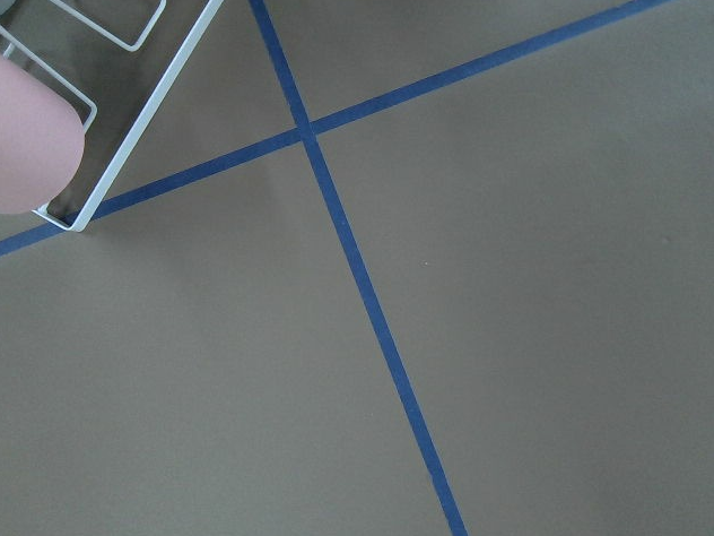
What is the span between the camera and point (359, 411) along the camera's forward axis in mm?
362

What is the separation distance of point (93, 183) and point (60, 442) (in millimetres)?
179

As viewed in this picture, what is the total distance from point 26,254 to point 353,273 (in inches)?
8.85

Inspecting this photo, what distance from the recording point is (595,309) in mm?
364

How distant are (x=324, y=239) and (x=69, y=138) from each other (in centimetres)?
16.3

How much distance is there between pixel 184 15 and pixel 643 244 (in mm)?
353

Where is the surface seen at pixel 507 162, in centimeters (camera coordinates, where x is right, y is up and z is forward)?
(10.4, 7.3, 36.4)

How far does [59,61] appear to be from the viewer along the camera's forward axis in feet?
1.177

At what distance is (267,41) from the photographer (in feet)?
1.188

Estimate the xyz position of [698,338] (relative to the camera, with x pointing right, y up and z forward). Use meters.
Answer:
(0.238, -0.049, 0.365)

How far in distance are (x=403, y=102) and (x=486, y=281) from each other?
136 millimetres

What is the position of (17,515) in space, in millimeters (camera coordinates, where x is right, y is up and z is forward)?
(-235, -171, 359)

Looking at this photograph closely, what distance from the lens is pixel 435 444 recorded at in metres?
0.363

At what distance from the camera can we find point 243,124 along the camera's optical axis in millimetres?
362

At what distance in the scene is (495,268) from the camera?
1.193ft

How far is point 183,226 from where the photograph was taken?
36.1cm

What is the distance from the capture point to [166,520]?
0.360 m

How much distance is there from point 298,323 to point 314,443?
0.083m
